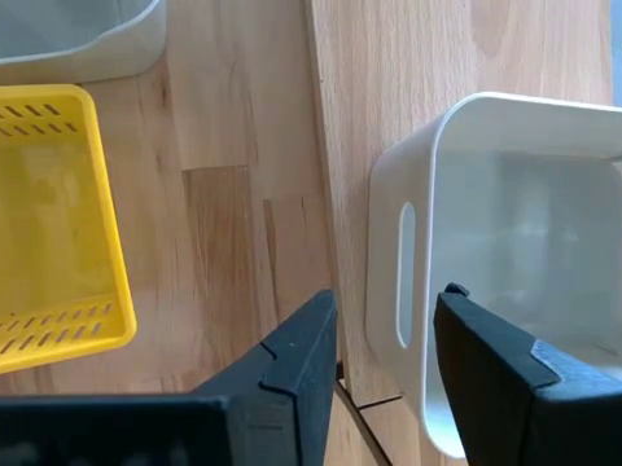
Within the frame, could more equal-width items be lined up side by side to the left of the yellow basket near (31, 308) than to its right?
No.
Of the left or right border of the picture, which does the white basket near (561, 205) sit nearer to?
Right.
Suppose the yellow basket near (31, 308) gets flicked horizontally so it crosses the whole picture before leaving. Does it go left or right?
Right.
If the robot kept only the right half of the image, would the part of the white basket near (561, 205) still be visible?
Yes.
